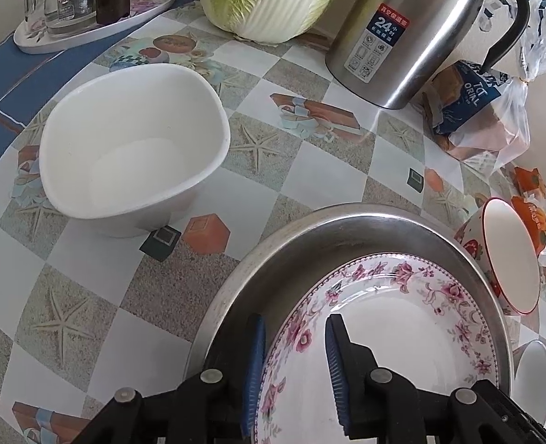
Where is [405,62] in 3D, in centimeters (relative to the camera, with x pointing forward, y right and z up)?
(24.6, 13.7, 17.5)

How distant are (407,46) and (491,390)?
1.022 feet

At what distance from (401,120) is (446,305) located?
0.23 meters

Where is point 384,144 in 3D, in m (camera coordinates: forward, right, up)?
(0.270, 0.114, 0.082)

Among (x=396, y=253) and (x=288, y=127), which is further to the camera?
(x=288, y=127)

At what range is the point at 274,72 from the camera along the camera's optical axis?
0.28 meters

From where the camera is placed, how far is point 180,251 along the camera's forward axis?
0.17 m

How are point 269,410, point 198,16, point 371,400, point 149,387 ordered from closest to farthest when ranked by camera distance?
point 371,400 < point 269,410 < point 149,387 < point 198,16

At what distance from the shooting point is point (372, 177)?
24.5cm

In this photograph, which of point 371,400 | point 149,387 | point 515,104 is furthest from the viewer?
point 515,104

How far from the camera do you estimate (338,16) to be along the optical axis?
336 millimetres

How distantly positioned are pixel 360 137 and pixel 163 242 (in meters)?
0.20

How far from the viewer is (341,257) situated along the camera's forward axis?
0.467ft

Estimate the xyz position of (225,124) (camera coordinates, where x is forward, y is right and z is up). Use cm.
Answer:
(14.7, -2.6, 5.3)

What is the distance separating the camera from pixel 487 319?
15.8 centimetres

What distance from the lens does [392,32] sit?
0.22 metres

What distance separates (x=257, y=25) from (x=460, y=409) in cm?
33.7

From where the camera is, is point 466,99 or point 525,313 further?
point 466,99

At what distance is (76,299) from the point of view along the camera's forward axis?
142 millimetres

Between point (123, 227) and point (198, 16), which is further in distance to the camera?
point (198, 16)

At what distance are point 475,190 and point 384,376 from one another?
1.074 ft

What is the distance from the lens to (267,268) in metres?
0.13

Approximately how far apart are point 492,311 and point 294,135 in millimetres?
217
